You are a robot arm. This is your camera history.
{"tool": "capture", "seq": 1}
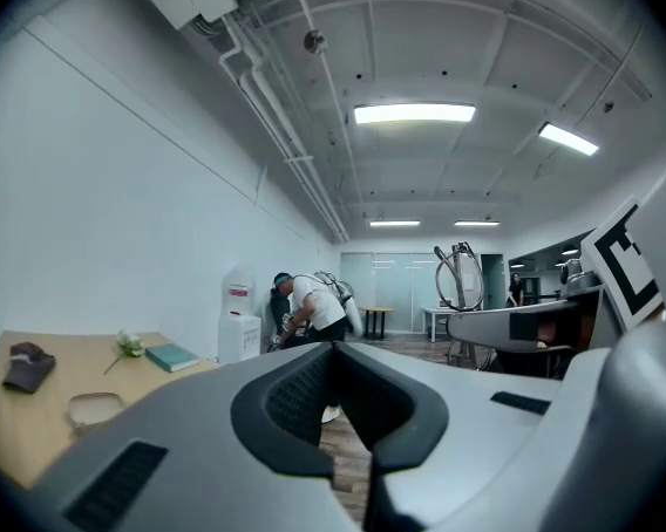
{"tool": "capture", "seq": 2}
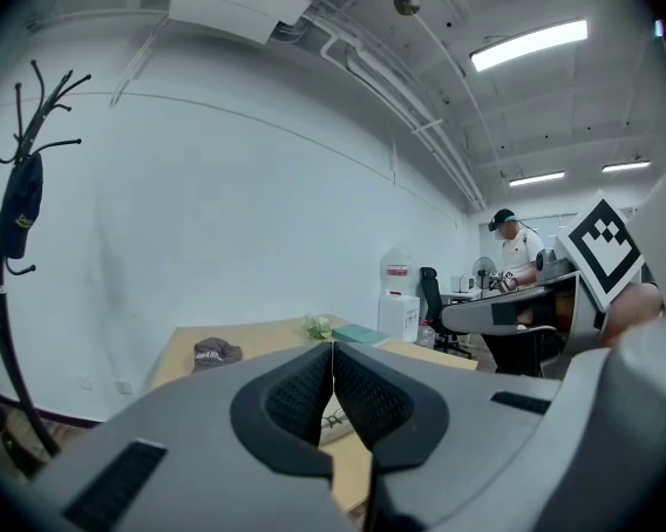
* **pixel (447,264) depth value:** 10.3 feet.
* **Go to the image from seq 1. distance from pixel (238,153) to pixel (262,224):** 3.2 feet.
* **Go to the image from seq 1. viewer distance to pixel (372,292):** 17.7 feet.
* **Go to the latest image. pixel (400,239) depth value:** 7.0 feet.
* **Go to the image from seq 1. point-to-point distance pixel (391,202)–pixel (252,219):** 13.3 feet.
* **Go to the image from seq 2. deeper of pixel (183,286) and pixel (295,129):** Pixel (295,129).
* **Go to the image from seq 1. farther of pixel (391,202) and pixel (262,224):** Pixel (391,202).
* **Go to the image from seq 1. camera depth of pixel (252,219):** 7.1 feet.
